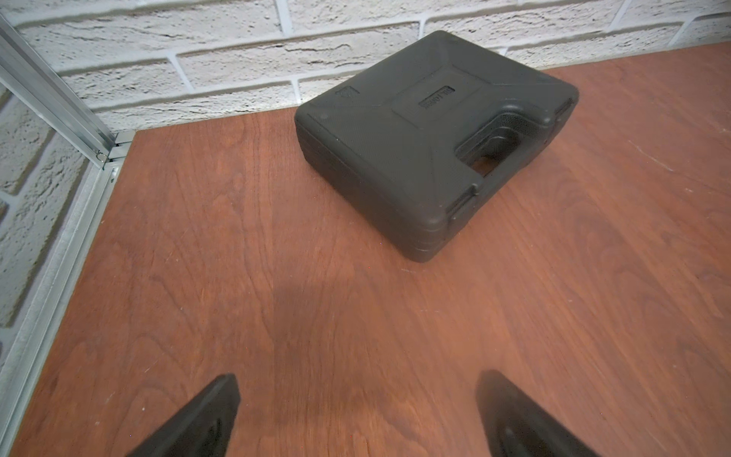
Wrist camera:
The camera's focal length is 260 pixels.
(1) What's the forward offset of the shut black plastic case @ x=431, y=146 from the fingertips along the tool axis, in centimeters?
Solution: 16.6 centimeters
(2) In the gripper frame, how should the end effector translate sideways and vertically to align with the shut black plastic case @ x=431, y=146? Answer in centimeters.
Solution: right 6.1 centimeters and up 4.9 centimeters
